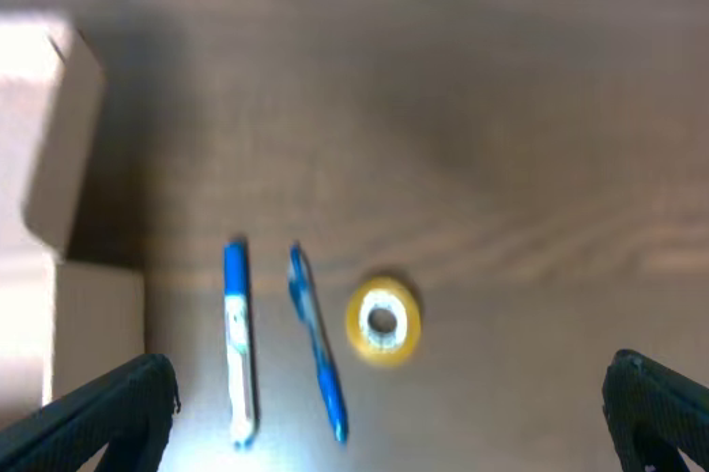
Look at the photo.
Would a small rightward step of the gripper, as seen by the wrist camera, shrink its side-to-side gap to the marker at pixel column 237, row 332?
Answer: no
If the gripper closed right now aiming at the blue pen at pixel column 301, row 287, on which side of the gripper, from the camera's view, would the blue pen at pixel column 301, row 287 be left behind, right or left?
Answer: left
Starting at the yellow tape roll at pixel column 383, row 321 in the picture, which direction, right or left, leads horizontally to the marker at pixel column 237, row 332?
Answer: left
